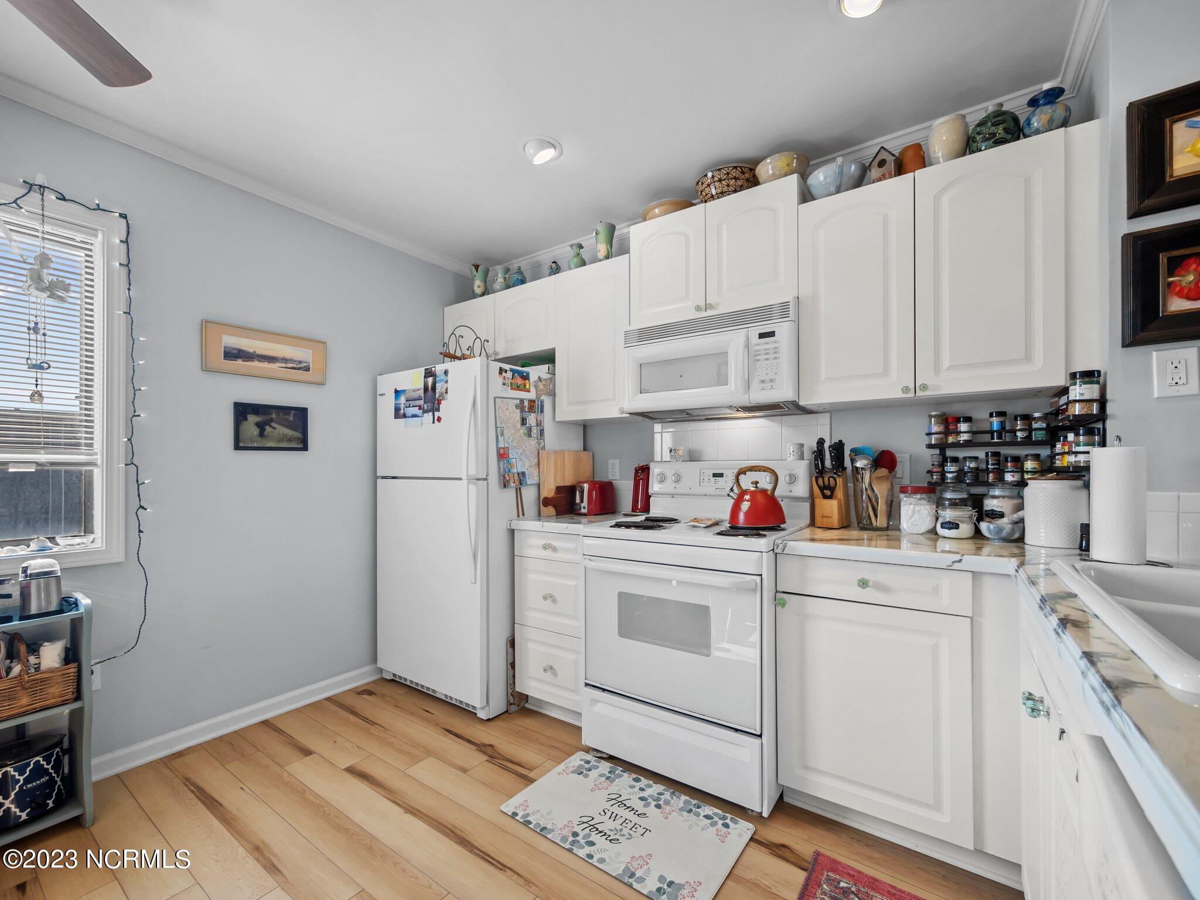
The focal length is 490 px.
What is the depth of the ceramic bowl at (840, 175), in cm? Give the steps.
Edge pixels: (806, 185), (866, 167)
Real size ≈ 24.8 cm
Size in pixels = √((866 − 806)² + (185 − 167)²) = 63 px
Distance = focal length × real size / size in pixels = 490 × 24.8 / 63 = 192.9 cm
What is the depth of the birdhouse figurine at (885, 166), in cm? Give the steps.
Edge pixels: (883, 146), (883, 180)
Real size ≈ 12.8 cm
Size in pixels = 180 − 146 = 34 px
Distance = focal length × real size / size in pixels = 490 × 12.8 / 34 = 184.5 cm
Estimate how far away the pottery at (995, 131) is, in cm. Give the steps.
Edge pixels: (968, 139), (1021, 123)
Real size ≈ 19.2 cm
Size in pixels = √((1021 − 968)² + (139 − 123)²) = 55 px
Distance = focal length × real size / size in pixels = 490 × 19.2 / 55 = 171.1 cm
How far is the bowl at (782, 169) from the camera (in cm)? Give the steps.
Edge pixels: (754, 171), (809, 162)
Real size ≈ 23.2 cm
Size in pixels = √((809 − 754)² + (171 − 162)²) = 56 px
Distance = focal length × real size / size in pixels = 490 × 23.2 / 56 = 203.0 cm
